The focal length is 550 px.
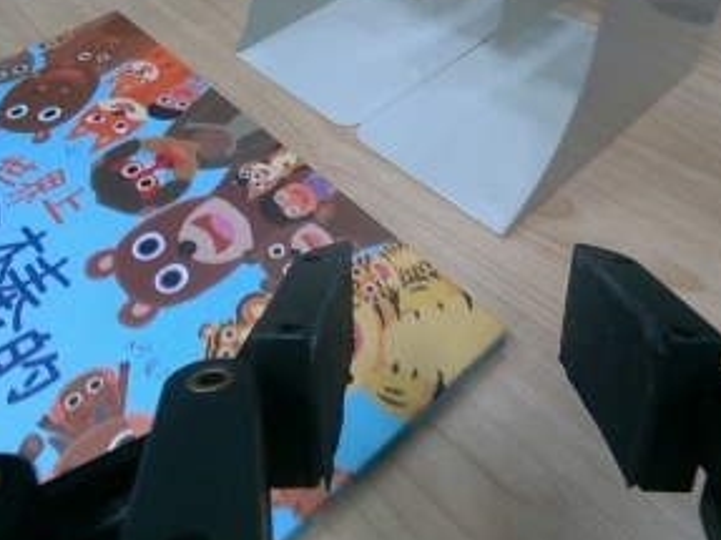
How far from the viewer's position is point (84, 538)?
0.064 m

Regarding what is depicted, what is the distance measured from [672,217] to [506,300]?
2.87 inches

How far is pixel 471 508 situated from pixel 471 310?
0.056m

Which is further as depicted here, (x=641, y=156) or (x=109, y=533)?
(x=641, y=156)

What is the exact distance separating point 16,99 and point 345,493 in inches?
9.00

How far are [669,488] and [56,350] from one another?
17.0 centimetres

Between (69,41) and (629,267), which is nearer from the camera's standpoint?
(629,267)

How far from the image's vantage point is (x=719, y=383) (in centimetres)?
6.8

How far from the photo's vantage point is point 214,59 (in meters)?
0.277

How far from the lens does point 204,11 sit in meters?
0.305

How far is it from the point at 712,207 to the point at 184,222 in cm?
19.3

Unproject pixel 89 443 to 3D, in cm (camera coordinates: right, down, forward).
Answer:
(-7.4, 4.8, 15.7)

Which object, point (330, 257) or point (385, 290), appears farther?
point (385, 290)

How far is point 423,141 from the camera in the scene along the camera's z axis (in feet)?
0.741

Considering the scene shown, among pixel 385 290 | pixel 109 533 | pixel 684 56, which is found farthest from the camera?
pixel 684 56

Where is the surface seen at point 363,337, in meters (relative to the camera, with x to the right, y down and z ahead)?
(0.001, 0.020, 0.165)

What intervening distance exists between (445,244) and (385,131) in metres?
0.065

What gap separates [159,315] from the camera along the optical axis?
0.179 m

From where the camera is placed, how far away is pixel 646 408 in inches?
2.84

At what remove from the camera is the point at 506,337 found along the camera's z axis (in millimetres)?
171

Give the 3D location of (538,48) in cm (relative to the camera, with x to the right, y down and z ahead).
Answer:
(8.7, -10.7, 25.6)

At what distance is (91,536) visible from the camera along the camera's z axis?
0.212 ft

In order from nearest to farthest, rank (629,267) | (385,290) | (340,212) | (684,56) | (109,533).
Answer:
(109,533) → (629,267) → (385,290) → (340,212) → (684,56)
